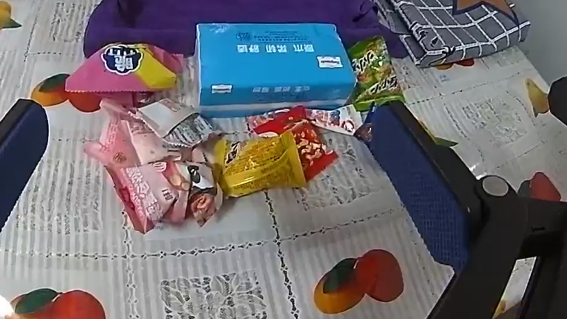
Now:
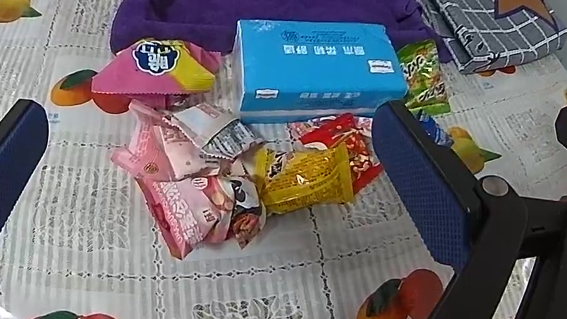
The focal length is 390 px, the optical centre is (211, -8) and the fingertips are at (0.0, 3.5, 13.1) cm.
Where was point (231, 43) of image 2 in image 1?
[193, 45]
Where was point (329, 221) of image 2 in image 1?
[284, 204]
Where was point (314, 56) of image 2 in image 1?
[266, 54]
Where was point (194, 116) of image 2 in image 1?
[156, 110]
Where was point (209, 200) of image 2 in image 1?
[168, 181]
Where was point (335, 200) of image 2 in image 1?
[289, 185]
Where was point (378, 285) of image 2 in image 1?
[333, 263]
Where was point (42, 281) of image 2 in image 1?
[25, 262]
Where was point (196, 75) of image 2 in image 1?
[159, 74]
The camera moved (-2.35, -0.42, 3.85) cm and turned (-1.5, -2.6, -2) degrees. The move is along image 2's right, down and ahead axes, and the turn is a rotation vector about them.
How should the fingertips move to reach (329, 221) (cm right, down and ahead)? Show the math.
Match in image 1: (284, 204)
Lens distortion: too large to triangulate
Depth by eye ≈ 26.3 cm
Right of the camera ≈ 9.5 cm
Down from the camera ≈ 18.3 cm
Offset = (right, down, depth) - fingertips = (9.5, 18.3, 26.3) - (0.0, 3.5, 13.1) = (9.5, 14.8, 13.2) cm
Is that point where the fingertips would close? no
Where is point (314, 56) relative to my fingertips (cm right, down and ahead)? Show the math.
Match in image 1: (266, 54)
Lens distortion: too large to triangulate
Depth by eye ≈ 33.5 cm
Right of the camera ≈ 9.2 cm
Down from the camera ≈ 5.7 cm
Offset = (right, down, depth) - fingertips = (9.2, 5.7, 33.5) - (0.0, 3.5, 13.1) = (9.2, 2.2, 20.4) cm
Is that point where the fingertips would close? no
